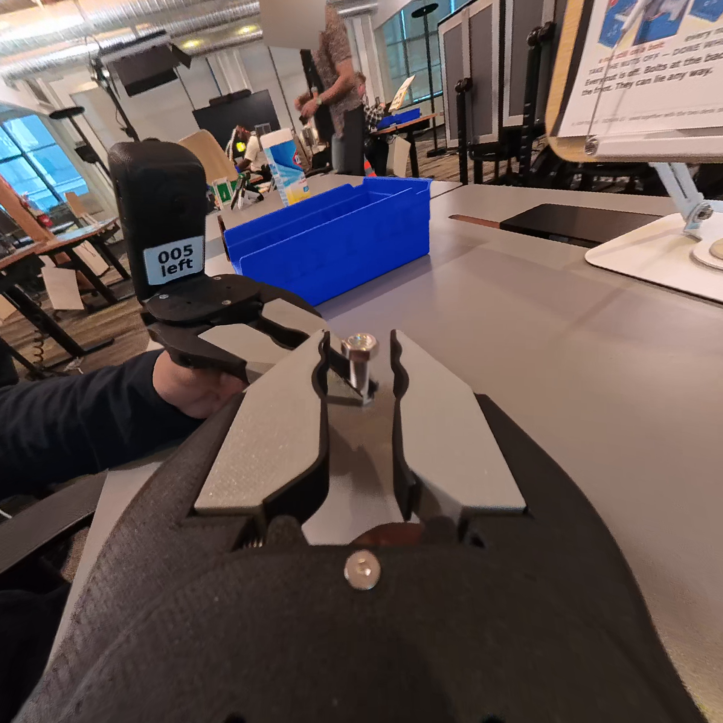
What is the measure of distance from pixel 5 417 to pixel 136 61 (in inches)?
62.27

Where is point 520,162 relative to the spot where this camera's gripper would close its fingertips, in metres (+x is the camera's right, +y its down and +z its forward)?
(0.397, -0.480, 0.602)

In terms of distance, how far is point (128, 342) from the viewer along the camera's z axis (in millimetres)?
2556

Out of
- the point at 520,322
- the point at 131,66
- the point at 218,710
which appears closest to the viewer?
the point at 218,710

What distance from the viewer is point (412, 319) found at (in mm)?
352

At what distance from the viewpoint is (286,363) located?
0.353ft

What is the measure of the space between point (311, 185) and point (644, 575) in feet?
5.177

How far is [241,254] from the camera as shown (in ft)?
1.745

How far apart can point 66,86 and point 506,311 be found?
7.651 meters

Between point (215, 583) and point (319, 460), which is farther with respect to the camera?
point (319, 460)

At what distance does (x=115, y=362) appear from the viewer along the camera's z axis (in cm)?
230.8

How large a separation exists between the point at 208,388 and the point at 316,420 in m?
0.175

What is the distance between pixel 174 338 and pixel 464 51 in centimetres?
116.5

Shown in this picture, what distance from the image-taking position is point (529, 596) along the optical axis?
47mm

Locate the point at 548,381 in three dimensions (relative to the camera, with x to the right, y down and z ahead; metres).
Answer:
(0.146, 0.016, 0.237)

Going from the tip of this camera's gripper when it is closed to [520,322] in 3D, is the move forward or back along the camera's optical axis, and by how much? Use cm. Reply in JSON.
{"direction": "forward", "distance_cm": 14.7}

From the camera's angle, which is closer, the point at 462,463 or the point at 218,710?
the point at 218,710

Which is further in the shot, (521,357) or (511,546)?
(521,357)

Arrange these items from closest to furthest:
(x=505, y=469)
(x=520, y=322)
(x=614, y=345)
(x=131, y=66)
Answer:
(x=505, y=469)
(x=614, y=345)
(x=520, y=322)
(x=131, y=66)

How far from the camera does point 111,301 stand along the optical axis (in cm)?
352.4

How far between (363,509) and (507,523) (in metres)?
0.154

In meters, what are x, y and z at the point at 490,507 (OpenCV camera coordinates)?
(0.027, 0.030, 0.063)

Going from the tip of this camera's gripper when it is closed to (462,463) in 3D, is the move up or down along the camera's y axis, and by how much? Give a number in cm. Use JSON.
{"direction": "down", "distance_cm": 3.9}

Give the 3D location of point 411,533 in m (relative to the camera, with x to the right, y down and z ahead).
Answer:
(0.030, 0.102, 0.179)

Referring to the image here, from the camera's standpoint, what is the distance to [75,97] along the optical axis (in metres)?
4.786

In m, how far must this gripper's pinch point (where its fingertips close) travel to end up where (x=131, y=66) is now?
1.747

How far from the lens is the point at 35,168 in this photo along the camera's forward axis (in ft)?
15.492
